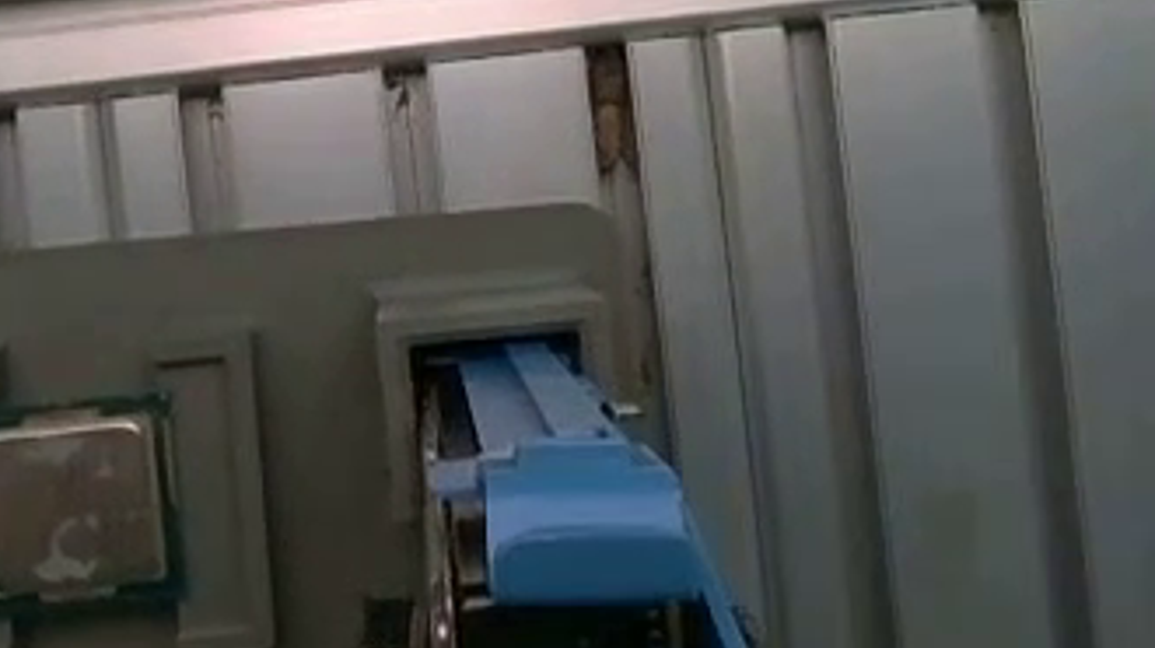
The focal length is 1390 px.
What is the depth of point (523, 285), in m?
0.24
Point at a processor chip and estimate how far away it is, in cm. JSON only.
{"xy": [71, 509], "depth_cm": 24.6}
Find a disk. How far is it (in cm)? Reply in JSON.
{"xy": [575, 646], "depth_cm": 11.6}
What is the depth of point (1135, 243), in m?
0.28
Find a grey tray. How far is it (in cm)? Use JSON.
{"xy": [285, 285], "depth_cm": 26.0}
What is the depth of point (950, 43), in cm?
27.8
